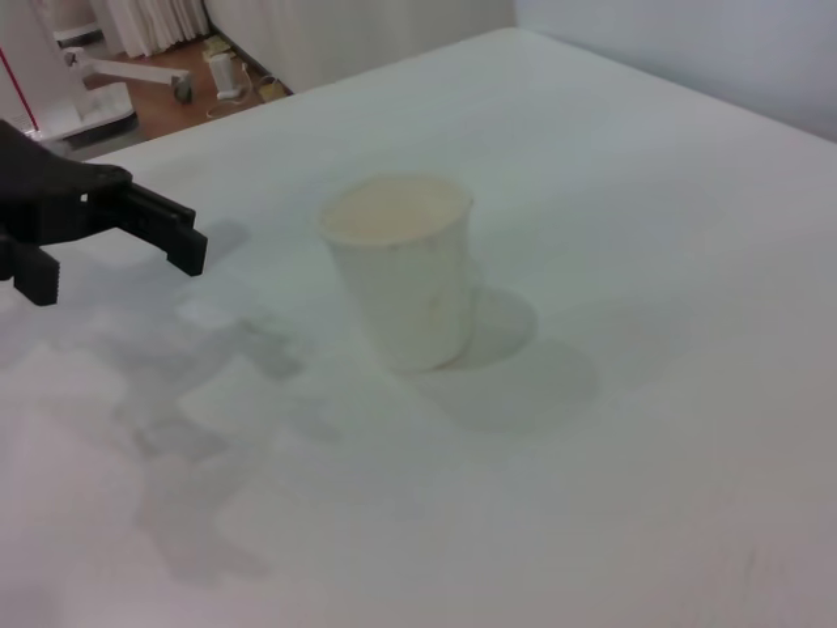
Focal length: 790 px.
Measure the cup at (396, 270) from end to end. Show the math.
True span ≈ 9.7 cm
Edge pixels: (395, 175), (398, 369)
Apparent span = √((398 - 395)² + (369 - 175)²) = 194 px
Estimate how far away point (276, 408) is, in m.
0.40
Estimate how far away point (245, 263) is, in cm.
52.7
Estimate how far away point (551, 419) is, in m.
0.36
